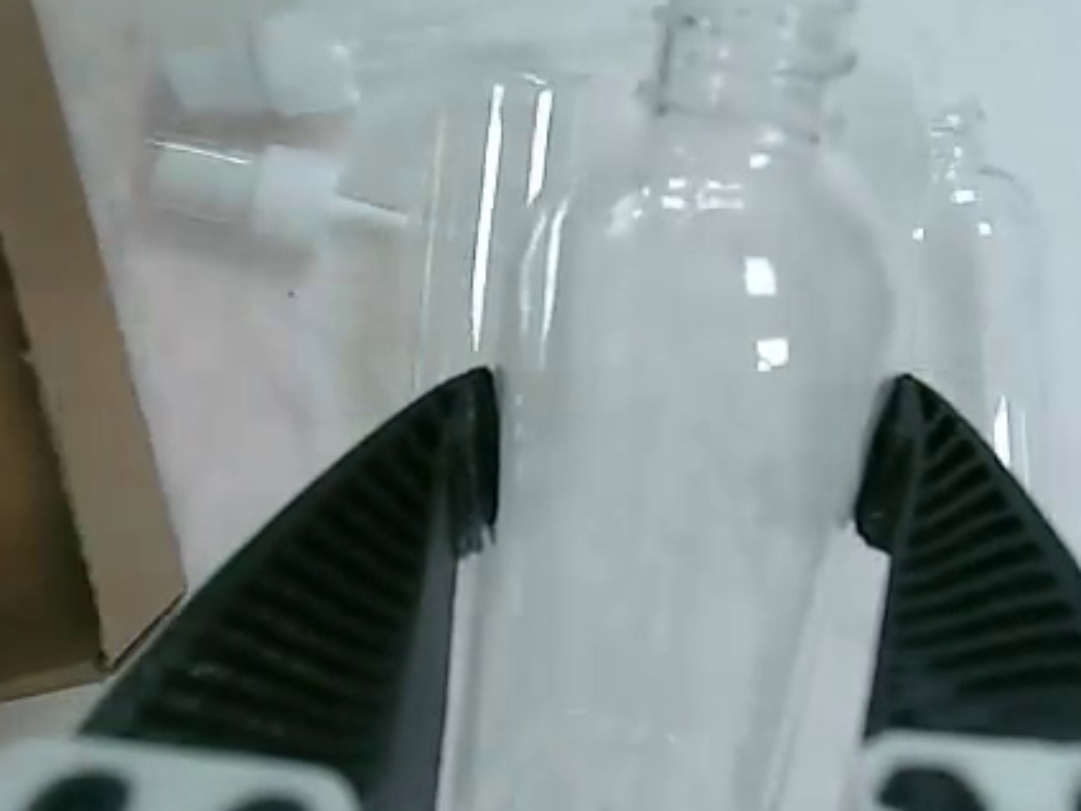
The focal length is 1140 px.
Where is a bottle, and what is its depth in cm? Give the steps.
Position in the image: (980, 308)
Opposite edges: (920, 294), (1042, 292)
Size in the image = √((1042 − 920)² + (294 − 292)²) = 122 px
Real size ≈ 3.0 cm
Depth = focal length × real size / size in the image = 1140 × 3.0 / 122 = 28.0 cm
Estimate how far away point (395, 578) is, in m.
0.099
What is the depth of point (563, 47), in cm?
26.3
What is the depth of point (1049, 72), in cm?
27.1
